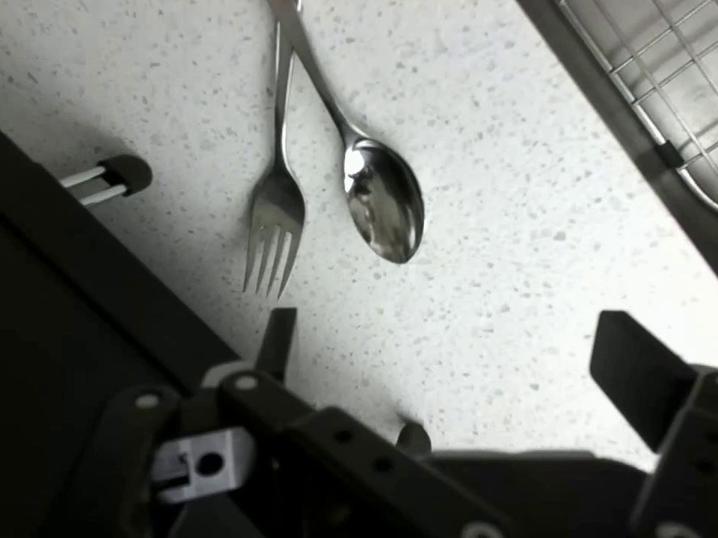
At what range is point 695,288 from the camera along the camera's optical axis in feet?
0.737

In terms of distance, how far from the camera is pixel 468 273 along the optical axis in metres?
0.245

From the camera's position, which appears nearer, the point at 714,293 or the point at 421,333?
the point at 714,293

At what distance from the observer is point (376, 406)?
0.290 meters

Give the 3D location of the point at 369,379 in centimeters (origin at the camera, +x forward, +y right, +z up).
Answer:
(28.3, 0.5, -5.7)

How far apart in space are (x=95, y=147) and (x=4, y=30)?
6.4cm

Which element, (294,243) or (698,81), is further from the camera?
(698,81)

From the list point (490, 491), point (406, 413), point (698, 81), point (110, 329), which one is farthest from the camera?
point (698, 81)

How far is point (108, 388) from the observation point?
6.80 inches

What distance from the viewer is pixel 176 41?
231mm

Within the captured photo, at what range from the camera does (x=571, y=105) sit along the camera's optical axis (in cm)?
20.7

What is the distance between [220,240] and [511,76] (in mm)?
152

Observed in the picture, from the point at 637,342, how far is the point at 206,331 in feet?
0.486

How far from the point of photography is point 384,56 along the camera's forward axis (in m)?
0.214

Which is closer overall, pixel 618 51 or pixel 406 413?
pixel 406 413

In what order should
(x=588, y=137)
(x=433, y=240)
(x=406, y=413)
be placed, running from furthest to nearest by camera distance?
(x=406, y=413) → (x=433, y=240) → (x=588, y=137)

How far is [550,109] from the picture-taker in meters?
0.209

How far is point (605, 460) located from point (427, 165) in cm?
15.3

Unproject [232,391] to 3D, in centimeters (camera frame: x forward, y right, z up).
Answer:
(11.0, -2.6, -2.5)

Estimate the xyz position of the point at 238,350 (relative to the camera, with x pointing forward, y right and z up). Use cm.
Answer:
(29.5, -6.5, -4.4)

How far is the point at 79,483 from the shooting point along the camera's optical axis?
84mm

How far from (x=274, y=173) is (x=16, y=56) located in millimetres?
136

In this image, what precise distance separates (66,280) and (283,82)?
11.4 cm
